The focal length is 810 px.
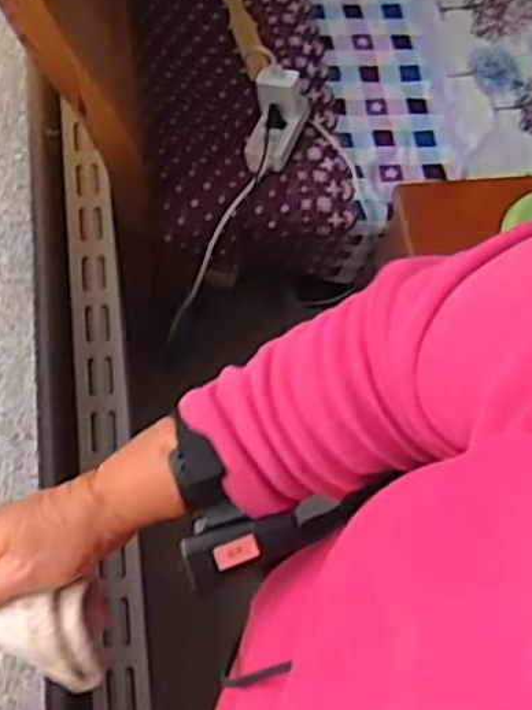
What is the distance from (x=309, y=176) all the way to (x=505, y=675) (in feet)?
3.023

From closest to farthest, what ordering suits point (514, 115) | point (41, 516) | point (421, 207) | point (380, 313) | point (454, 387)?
1. point (454, 387)
2. point (380, 313)
3. point (41, 516)
4. point (421, 207)
5. point (514, 115)

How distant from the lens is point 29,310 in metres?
0.761

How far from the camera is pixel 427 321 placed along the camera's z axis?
0.401 metres

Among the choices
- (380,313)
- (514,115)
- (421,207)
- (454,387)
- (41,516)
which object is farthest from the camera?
(514,115)

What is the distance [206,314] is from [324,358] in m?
1.064

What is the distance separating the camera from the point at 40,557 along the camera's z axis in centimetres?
48.2

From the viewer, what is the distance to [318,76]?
3.880 feet

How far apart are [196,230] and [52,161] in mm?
279

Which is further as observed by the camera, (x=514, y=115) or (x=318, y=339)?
(x=514, y=115)

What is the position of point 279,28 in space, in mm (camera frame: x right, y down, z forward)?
(20, -501, 1224)

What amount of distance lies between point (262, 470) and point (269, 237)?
706mm

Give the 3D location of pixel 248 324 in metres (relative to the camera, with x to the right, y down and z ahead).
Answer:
(-0.035, -0.060, 1.544)

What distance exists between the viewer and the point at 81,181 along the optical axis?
1067mm

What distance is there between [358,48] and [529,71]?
0.254 meters

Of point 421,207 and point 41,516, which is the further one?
point 421,207

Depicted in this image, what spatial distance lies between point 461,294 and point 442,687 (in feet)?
0.600

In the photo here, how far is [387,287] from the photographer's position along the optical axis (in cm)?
44.6

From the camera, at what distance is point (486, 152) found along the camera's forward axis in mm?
1186

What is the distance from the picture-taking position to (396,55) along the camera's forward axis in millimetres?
1236

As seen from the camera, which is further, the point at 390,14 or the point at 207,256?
the point at 390,14

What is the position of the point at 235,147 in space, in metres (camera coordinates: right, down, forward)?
(-0.043, -0.291, 1.122)

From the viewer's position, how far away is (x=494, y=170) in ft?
3.863
